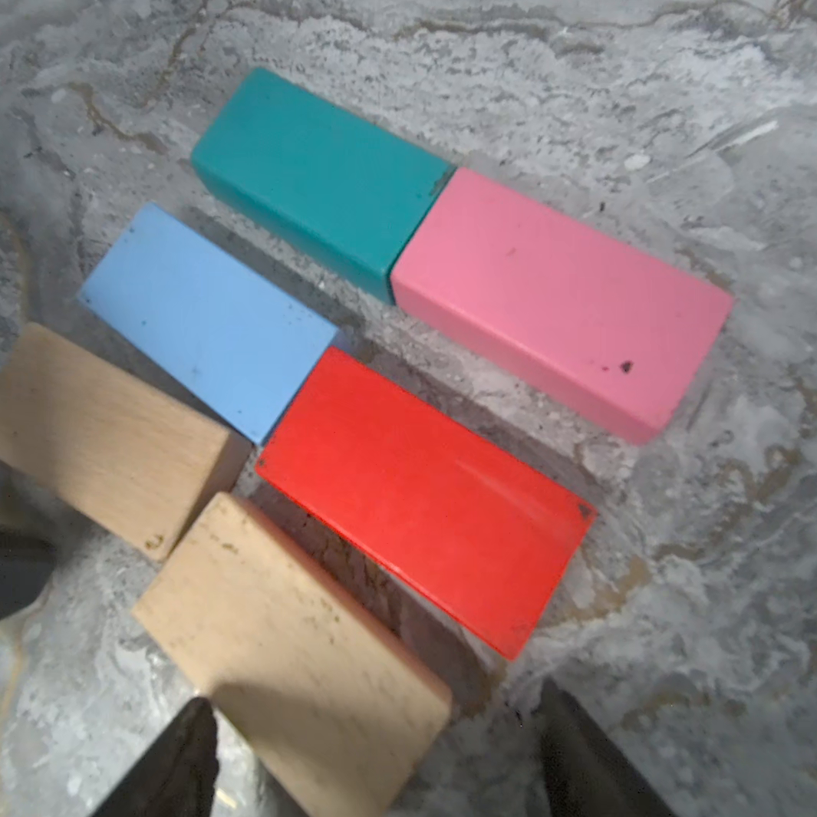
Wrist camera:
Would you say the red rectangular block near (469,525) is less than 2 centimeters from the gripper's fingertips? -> no
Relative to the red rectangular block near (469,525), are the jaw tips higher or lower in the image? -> lower
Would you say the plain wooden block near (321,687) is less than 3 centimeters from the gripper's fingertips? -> yes
